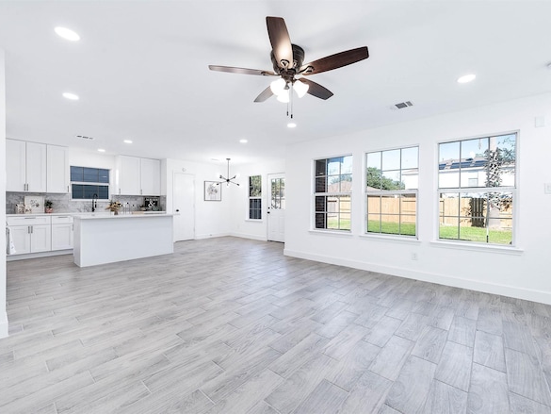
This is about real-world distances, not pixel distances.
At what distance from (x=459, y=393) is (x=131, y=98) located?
14.7 ft

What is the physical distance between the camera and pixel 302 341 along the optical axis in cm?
227

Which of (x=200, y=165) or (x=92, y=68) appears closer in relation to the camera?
(x=92, y=68)

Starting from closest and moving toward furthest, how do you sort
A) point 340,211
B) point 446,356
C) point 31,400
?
1. point 31,400
2. point 446,356
3. point 340,211

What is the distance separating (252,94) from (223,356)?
288 cm

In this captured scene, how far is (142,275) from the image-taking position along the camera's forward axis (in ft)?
14.1

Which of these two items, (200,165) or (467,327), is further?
(200,165)

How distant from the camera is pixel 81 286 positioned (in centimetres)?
377

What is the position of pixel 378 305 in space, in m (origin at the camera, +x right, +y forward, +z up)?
(1.27, 3.07, -1.21)

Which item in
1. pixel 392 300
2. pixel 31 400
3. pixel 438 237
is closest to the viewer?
pixel 31 400

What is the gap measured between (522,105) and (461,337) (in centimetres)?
310

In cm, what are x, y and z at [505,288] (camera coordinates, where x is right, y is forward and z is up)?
(312, 335, -110)

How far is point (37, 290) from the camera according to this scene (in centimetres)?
359

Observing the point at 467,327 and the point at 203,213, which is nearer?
the point at 467,327

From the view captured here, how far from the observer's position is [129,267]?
4.84 meters

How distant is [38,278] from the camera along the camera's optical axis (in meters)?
4.17

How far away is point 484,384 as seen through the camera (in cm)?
173

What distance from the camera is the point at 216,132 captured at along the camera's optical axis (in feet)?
16.2

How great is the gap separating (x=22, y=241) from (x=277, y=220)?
615 centimetres

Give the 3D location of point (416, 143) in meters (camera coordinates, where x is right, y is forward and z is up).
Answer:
(2.33, 4.09, 1.04)

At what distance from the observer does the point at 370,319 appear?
270cm

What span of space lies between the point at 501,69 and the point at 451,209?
2.06 metres

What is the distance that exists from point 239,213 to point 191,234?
181 cm
